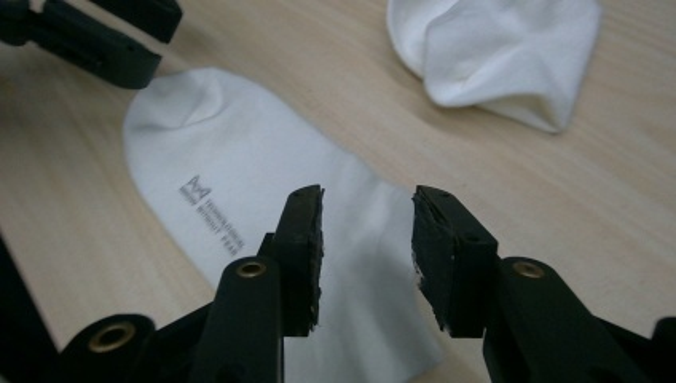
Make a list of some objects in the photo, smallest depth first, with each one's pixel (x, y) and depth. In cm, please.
white sock: [526, 63], 15.8 cm
white sock: [216, 155], 16.6 cm

